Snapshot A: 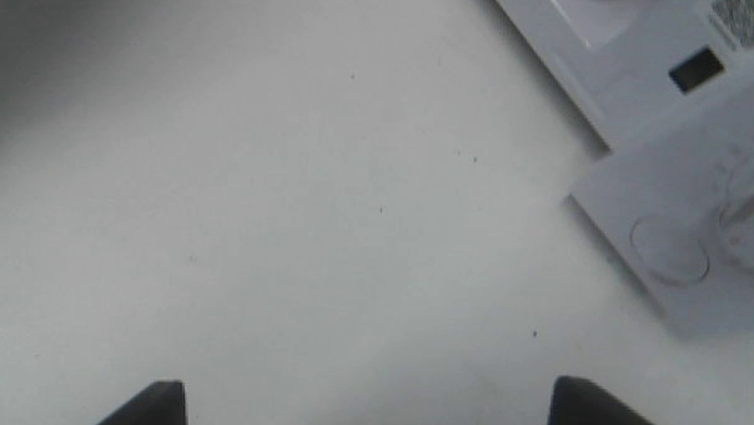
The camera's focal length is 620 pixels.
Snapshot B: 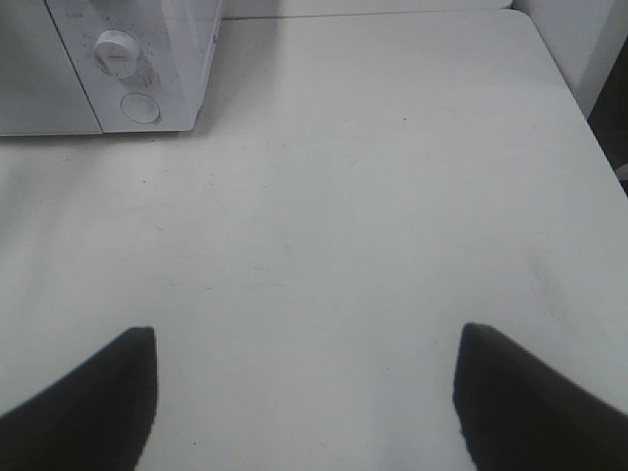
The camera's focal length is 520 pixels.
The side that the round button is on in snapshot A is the right.
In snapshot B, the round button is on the left.
